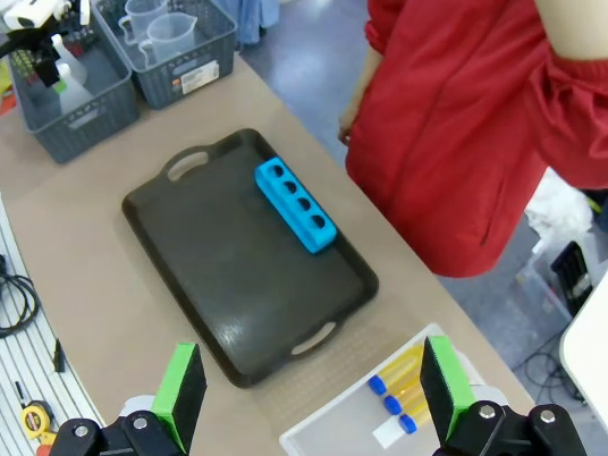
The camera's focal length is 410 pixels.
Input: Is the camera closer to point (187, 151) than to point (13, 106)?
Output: yes
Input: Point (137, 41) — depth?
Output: about 830 millimetres
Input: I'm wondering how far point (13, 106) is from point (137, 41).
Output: about 1263 millimetres
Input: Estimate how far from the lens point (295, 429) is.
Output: about 558 millimetres
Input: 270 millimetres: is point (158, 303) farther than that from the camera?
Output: yes
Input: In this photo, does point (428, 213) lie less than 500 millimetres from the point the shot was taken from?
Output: no
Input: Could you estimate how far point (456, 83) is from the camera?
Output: about 520 millimetres
